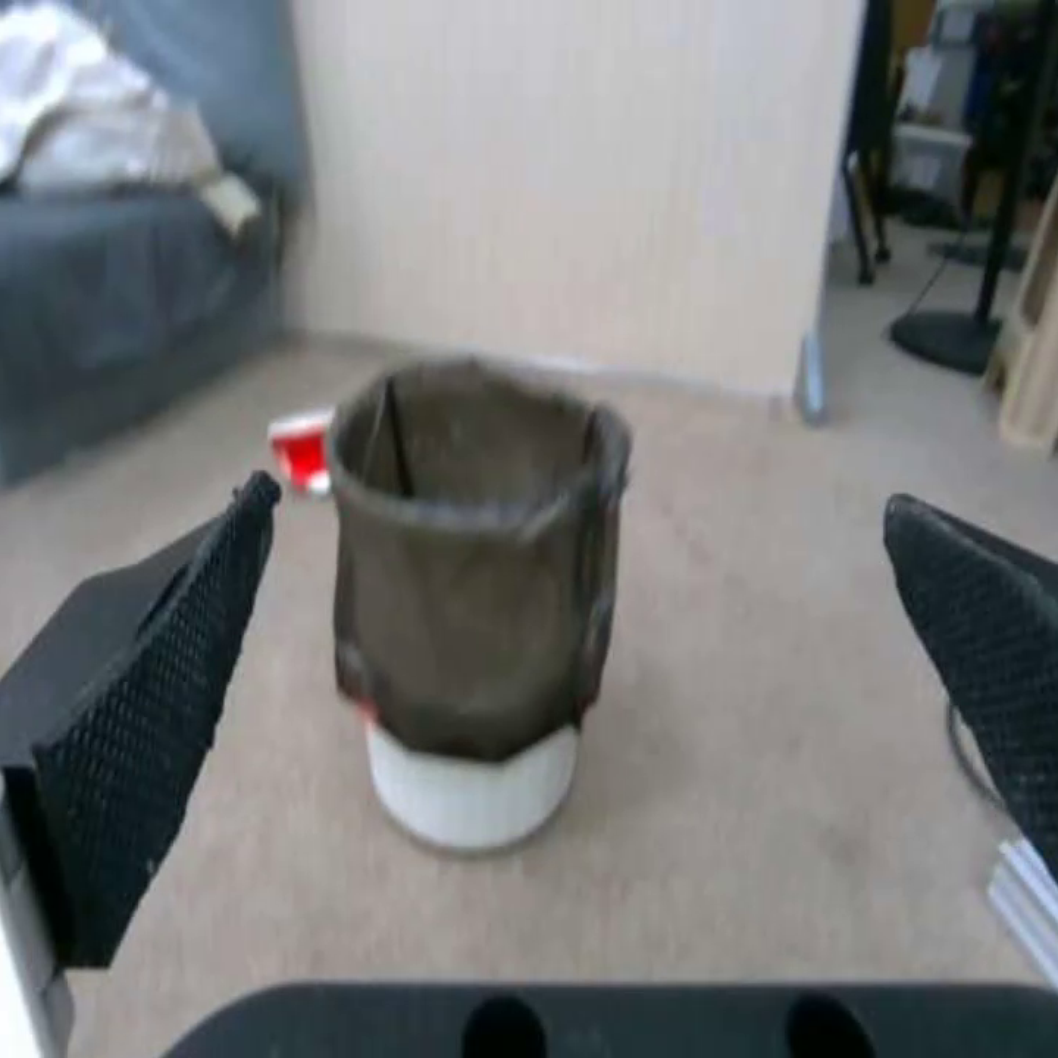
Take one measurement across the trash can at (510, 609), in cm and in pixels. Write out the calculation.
Physical size ≈ 22.4 cm
Edges: (336, 591), (612, 620)
Size in pixels = √((612 - 336)² + (620 - 591)²) = 278 px
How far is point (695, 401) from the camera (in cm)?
148.1
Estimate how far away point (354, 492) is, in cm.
50.9
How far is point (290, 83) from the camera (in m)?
1.50
